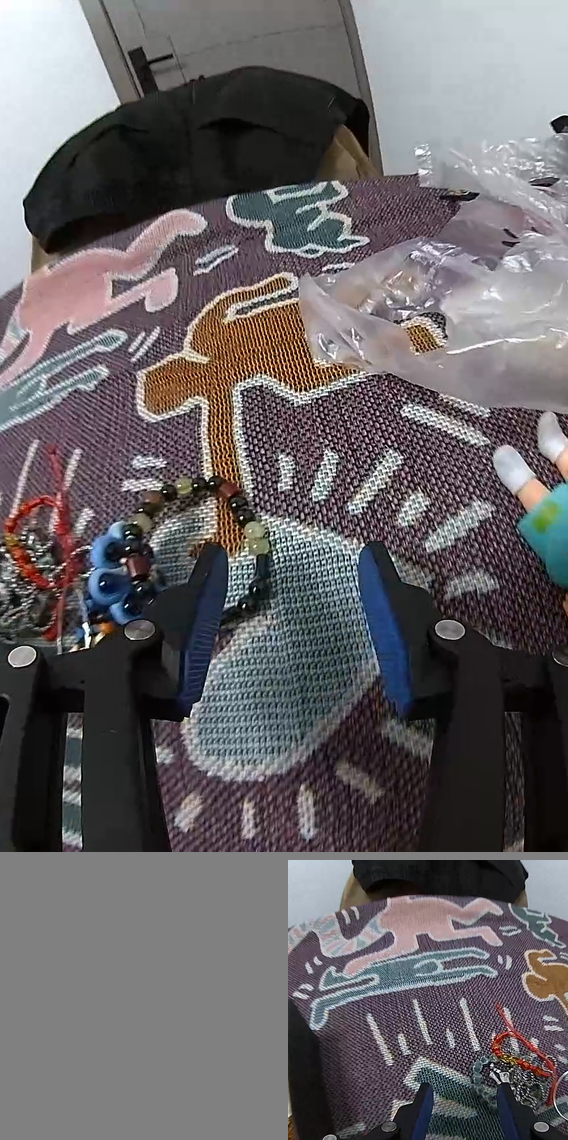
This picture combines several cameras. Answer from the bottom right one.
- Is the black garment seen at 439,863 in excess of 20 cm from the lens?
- Yes
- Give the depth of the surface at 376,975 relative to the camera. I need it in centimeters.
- 23.8 cm
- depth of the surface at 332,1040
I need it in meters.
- 0.180 m
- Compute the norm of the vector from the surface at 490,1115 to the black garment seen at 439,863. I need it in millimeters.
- 557 mm
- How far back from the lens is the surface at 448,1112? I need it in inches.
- 5.4 in
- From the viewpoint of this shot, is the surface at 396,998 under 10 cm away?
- No
